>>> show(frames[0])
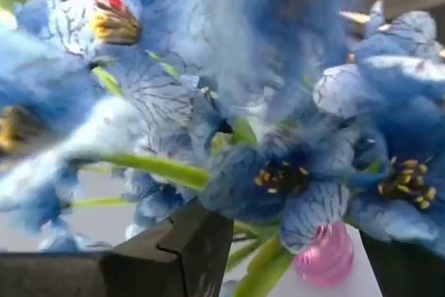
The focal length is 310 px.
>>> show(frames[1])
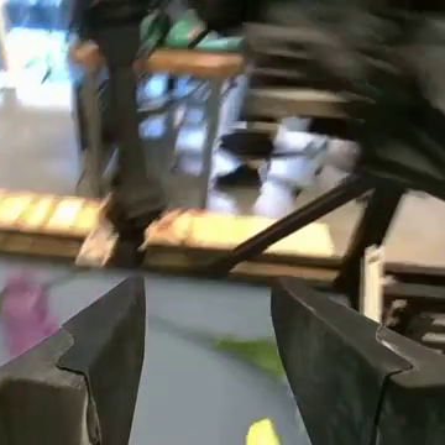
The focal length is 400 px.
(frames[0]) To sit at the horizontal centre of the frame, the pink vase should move left.
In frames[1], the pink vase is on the left.
